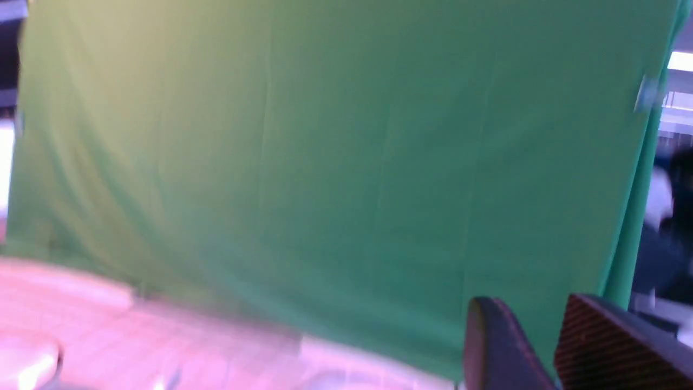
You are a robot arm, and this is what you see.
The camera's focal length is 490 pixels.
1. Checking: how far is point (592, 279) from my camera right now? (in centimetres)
63
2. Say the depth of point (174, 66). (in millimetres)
789
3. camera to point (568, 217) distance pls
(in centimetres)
63
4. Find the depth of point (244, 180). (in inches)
30
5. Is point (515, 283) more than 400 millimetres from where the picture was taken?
yep
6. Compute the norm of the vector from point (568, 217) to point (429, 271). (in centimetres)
20
